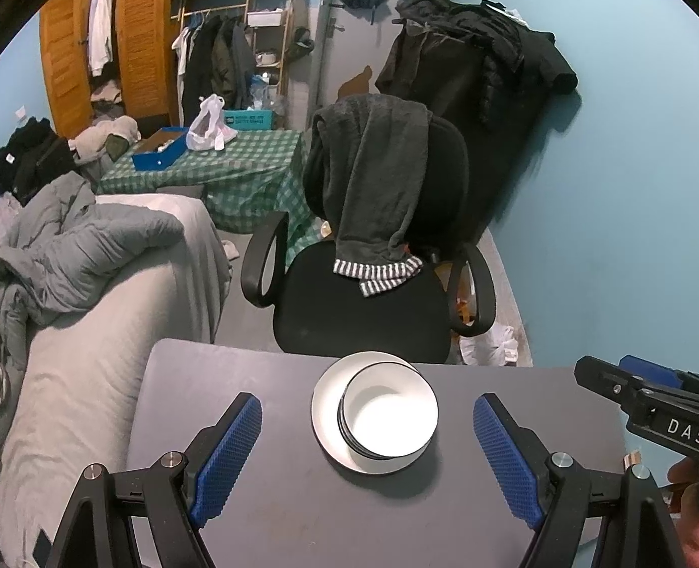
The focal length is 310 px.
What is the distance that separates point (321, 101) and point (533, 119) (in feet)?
6.94

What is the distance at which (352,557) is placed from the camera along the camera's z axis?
28.0 cm

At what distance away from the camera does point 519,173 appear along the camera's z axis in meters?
0.93

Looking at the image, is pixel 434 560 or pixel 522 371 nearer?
pixel 434 560

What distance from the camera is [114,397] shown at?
0.56 meters

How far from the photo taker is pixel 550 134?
28.77 inches

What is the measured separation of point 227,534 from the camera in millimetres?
276

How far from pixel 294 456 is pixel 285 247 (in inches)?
22.46

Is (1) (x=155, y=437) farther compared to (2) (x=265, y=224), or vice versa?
(2) (x=265, y=224)

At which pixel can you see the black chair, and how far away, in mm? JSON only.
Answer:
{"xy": [368, 305], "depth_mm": 786}

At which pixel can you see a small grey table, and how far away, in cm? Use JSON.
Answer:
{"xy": [267, 526], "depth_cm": 29.4}

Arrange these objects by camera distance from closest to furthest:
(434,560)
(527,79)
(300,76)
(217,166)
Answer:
(434,560), (527,79), (217,166), (300,76)

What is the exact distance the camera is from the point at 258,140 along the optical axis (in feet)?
4.76

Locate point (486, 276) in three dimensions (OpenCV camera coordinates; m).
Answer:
(0.328, -0.021, 0.694)

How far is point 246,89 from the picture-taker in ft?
4.94

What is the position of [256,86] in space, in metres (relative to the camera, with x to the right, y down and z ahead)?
(-0.559, -1.181, 1.512)

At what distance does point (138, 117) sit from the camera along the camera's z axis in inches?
59.91

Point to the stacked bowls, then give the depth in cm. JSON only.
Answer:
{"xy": [390, 416], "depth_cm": 31.2}

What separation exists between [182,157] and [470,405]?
157.4 centimetres

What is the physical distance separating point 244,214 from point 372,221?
826mm
